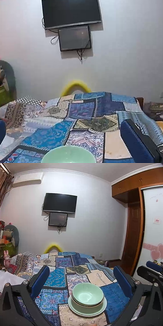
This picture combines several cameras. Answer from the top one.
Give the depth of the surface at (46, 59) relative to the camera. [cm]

178.6 cm

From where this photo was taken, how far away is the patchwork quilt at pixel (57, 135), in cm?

61.4 cm

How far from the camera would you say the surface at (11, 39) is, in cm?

175.2 cm

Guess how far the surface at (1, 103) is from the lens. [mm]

1579 mm

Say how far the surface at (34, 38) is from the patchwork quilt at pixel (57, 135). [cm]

149.4 cm

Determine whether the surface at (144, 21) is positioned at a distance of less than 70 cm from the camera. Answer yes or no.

no

